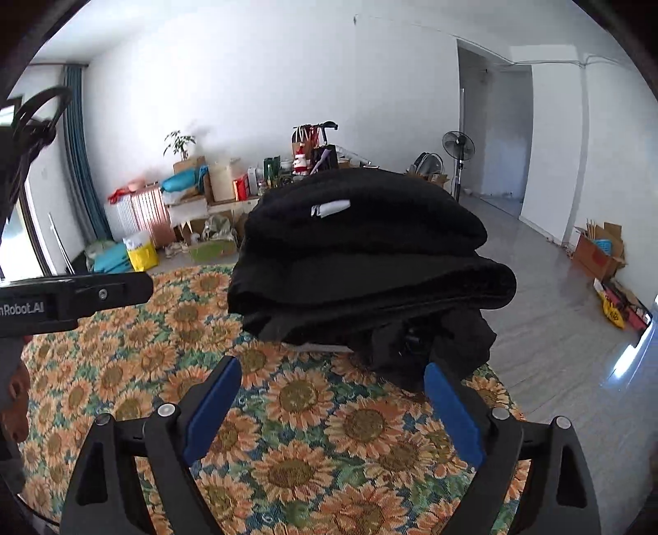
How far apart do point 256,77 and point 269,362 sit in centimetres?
241.0

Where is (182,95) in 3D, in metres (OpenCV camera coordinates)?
(-1.356, -1.744, 1.504)

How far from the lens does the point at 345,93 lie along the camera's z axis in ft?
5.92

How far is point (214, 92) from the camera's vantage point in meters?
1.58

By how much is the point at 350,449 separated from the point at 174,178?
224.1 centimetres

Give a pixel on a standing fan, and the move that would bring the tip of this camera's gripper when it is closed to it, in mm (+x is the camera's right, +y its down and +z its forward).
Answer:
(459,148), offset (1385, -1526, 2050)

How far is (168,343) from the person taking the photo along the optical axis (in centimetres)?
26.4

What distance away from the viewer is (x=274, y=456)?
155mm

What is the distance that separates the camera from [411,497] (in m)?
0.12

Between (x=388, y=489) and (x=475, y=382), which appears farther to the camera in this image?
(x=475, y=382)

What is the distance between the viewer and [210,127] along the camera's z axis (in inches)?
69.70

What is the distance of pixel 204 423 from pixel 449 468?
16.9 cm

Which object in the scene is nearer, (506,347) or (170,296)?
(170,296)

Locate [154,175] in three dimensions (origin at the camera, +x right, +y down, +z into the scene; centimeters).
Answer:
(-174.4, -110.3, 186.9)

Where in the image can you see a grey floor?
(555, 321)

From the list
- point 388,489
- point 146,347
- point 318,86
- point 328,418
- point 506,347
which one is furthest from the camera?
point 318,86

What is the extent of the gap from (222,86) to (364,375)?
250.0 cm

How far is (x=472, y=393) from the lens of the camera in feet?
0.27

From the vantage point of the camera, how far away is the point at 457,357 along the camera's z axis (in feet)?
0.63
